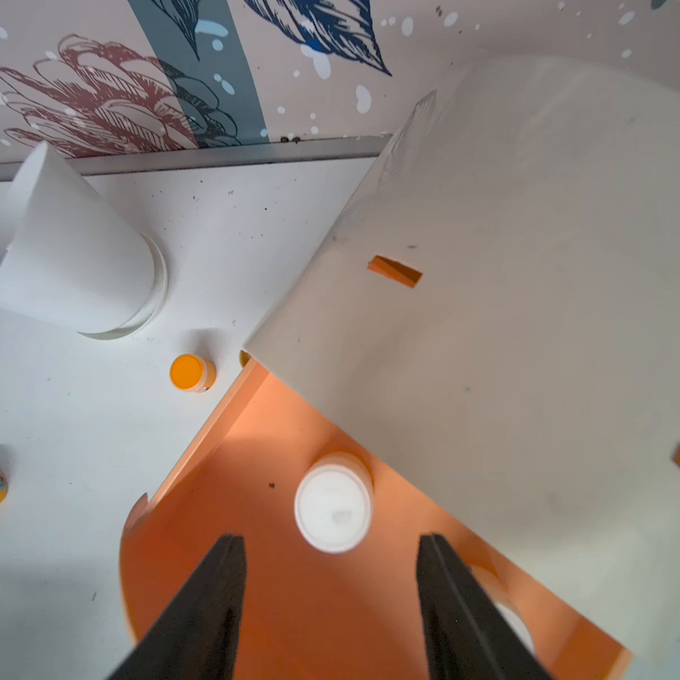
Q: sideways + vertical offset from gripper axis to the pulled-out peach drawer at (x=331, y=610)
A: right: 0.1 cm and down: 10.5 cm
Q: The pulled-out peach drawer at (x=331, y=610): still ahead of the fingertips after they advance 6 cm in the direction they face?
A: no
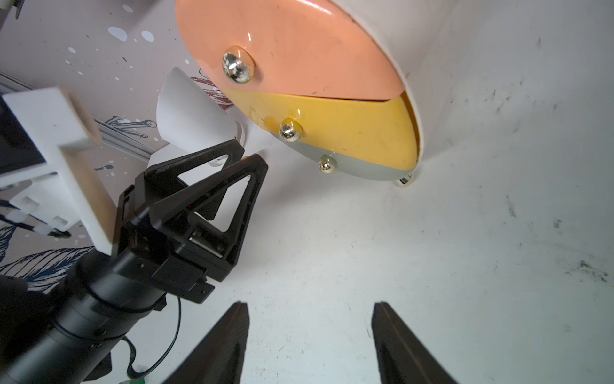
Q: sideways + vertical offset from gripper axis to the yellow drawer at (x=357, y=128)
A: right: 3.5 cm and up: 5.4 cm
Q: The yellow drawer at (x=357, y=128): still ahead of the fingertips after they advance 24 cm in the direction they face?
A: no
